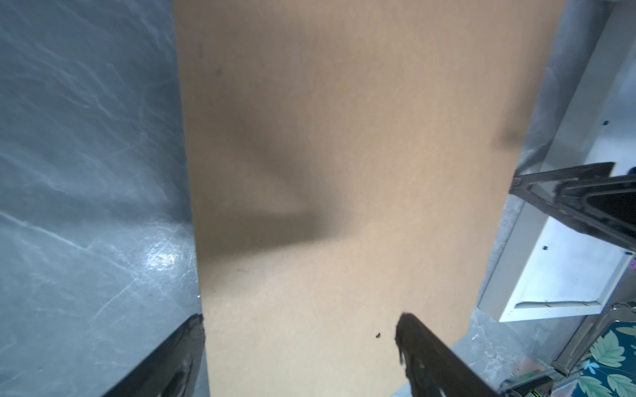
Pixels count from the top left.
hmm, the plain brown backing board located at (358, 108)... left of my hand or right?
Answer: right
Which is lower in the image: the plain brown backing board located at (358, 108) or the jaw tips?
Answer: the jaw tips
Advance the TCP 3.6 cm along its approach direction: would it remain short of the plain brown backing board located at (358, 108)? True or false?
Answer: true
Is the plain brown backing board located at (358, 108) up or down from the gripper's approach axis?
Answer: up
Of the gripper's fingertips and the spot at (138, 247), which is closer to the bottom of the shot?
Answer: the gripper's fingertips
